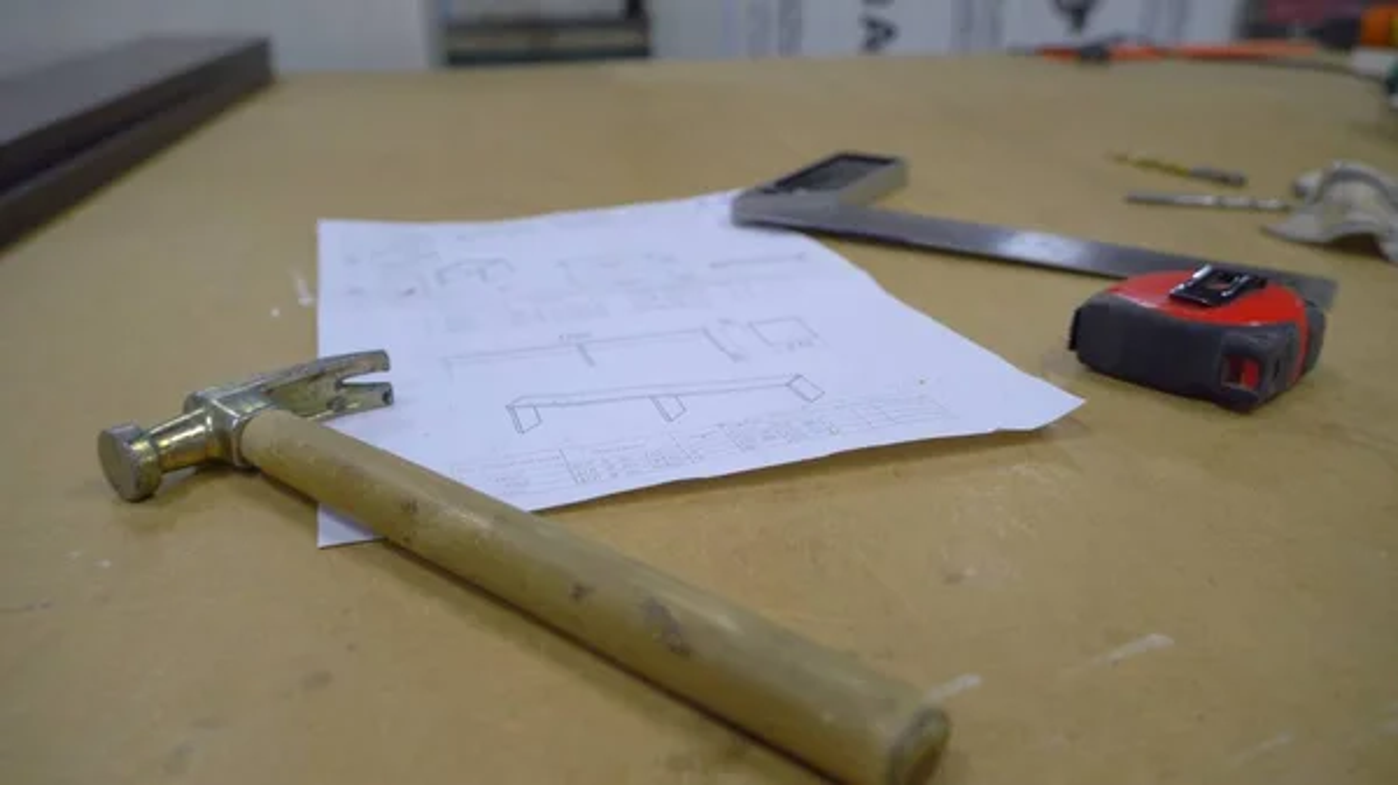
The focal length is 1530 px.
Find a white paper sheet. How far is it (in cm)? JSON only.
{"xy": [641, 355], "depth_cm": 50.7}
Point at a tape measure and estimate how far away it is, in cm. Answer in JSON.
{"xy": [1201, 334], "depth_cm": 45.9}
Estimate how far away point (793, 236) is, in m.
0.626
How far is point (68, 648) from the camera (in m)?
0.380
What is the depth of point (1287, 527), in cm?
41.2
